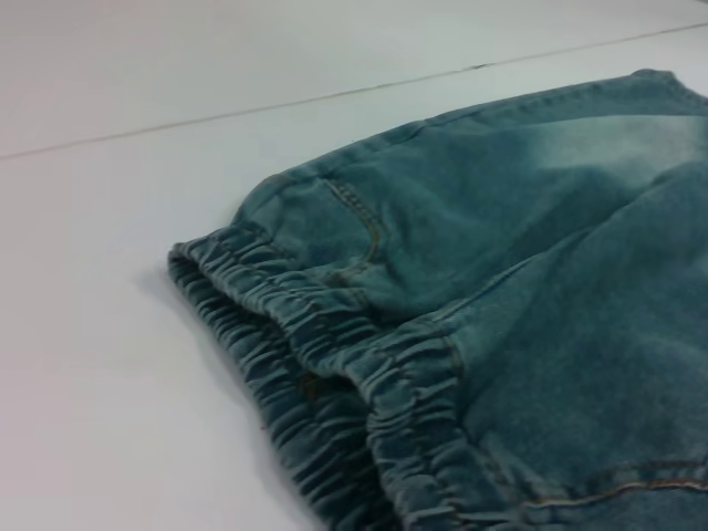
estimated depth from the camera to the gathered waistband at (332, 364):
26.5 cm.
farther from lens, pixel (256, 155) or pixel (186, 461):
Pixel (256, 155).
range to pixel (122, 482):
23.3 cm.
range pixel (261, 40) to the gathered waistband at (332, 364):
42.3 cm.
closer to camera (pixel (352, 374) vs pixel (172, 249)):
Pixel (352, 374).
